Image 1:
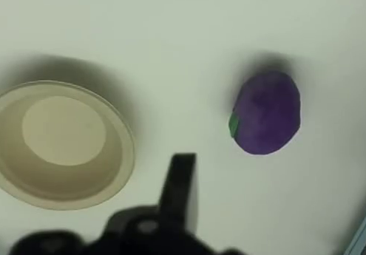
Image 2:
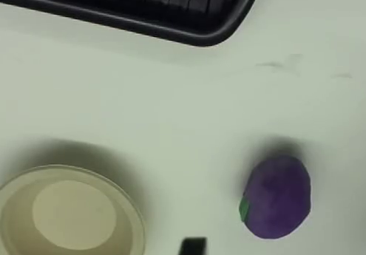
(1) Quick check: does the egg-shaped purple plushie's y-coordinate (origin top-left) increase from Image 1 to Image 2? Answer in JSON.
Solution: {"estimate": "yes"}
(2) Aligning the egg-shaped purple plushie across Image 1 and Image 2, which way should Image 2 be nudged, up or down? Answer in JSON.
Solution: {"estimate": "up"}
